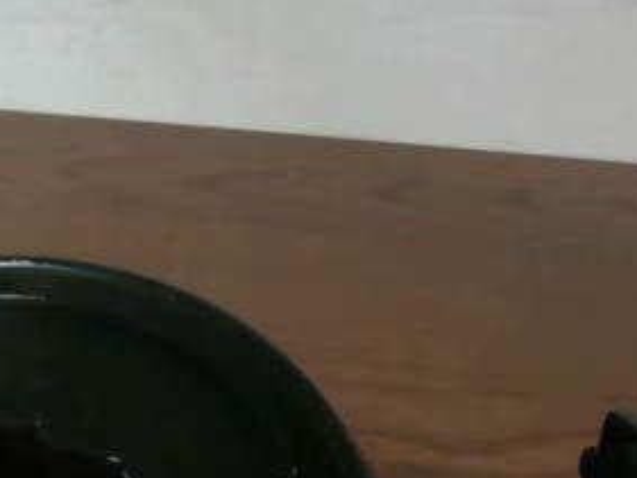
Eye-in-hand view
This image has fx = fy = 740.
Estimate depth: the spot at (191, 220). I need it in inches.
about 19.0 inches
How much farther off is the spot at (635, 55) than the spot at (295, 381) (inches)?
about 10.7 inches
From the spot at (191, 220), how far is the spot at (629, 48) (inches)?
about 14.2 inches
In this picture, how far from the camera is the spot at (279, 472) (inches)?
about 11.6 inches
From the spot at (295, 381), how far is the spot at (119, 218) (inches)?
about 8.3 inches
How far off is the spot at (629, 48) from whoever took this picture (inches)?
about 23.3 inches
